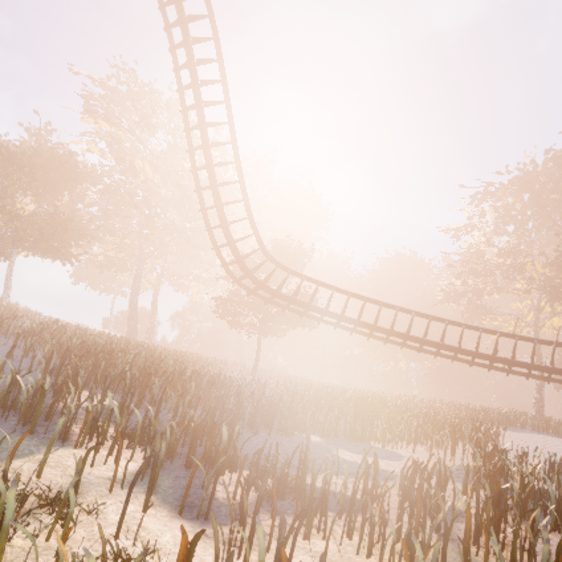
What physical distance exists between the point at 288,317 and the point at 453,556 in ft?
87.4

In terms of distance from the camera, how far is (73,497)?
5579 mm

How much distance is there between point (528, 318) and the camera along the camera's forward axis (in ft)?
139

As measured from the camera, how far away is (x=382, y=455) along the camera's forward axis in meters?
14.1

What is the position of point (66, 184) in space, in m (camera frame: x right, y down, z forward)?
(-15.45, -7.07, 33.65)

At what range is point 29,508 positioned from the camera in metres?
6.23

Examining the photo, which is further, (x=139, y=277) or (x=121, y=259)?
(x=121, y=259)

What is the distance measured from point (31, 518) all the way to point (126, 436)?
14.0ft

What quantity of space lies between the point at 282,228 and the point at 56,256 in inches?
1222

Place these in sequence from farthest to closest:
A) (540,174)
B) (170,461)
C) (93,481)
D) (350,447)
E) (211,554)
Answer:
(540,174) → (350,447) → (170,461) → (93,481) → (211,554)

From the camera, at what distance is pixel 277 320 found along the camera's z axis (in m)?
32.2

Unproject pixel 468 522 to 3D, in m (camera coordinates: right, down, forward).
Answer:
(2.80, 3.59, 5.95)

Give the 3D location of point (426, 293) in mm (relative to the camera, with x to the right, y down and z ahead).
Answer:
(26824, 2325, 74686)

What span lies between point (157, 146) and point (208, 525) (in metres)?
50.9

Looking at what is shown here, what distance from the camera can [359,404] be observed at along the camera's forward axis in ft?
77.6

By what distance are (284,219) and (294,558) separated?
61.2 meters

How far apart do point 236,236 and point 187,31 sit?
92.8ft

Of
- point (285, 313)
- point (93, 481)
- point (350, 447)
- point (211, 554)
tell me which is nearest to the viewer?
point (211, 554)

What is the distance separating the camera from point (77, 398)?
11662 millimetres

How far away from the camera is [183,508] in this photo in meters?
6.95

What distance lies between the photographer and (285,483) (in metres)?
8.39

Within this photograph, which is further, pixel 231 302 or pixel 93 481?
pixel 231 302

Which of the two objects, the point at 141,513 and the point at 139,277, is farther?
the point at 139,277
